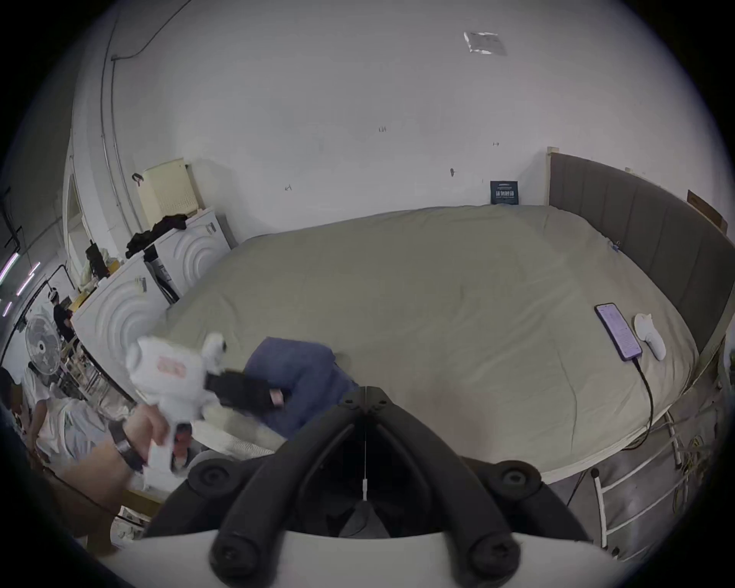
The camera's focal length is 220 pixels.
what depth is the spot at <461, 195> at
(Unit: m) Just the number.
1.070
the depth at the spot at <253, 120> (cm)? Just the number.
94.0
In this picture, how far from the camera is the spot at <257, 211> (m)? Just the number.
1.335
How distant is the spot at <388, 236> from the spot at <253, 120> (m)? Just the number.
1.172
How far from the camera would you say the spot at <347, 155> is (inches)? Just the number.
41.2
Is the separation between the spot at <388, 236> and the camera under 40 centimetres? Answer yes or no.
No.
